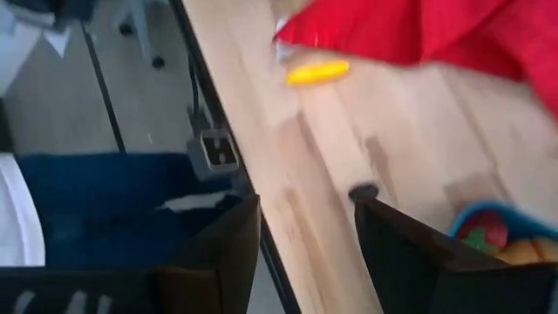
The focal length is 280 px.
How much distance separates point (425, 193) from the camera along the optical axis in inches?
9.44

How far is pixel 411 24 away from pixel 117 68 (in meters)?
2.177

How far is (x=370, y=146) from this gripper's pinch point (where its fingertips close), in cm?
16.9

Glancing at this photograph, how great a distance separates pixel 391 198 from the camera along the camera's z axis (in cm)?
25.4

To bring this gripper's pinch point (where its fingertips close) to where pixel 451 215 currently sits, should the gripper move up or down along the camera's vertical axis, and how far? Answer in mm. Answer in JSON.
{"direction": "down", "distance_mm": 29}

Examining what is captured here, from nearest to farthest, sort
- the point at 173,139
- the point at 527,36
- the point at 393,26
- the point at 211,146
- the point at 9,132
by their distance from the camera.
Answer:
the point at 527,36 < the point at 393,26 < the point at 211,146 < the point at 173,139 < the point at 9,132

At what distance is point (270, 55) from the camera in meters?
0.310

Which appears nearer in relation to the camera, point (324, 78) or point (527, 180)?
point (527, 180)

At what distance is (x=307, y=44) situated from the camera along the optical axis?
0.906ft

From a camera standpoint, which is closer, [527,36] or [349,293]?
[527,36]

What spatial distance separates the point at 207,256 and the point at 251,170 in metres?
0.272

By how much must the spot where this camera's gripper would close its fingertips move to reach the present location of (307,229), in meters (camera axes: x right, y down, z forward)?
(0.014, 0.058, 0.191)

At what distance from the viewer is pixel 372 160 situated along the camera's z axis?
10.27 inches

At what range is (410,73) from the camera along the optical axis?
0.791ft

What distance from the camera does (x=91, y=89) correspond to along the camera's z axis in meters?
2.136

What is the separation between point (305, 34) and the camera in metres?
0.274

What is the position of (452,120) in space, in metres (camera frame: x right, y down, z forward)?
(0.136, -0.030, 0.227)

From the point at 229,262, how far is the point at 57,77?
3.108 m

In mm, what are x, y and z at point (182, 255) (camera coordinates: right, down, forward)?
(-22, 22, 62)

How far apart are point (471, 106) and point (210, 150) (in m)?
0.243

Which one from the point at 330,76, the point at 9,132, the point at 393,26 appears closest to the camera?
the point at 393,26

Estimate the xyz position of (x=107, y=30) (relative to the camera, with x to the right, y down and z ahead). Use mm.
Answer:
(-1247, -899, 1963)

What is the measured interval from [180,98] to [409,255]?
5.609 ft

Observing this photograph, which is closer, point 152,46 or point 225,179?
point 225,179

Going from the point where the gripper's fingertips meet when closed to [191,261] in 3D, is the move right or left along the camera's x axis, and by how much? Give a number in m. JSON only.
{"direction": "left", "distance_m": 0.030}

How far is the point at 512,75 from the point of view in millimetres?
206

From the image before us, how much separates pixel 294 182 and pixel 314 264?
89mm
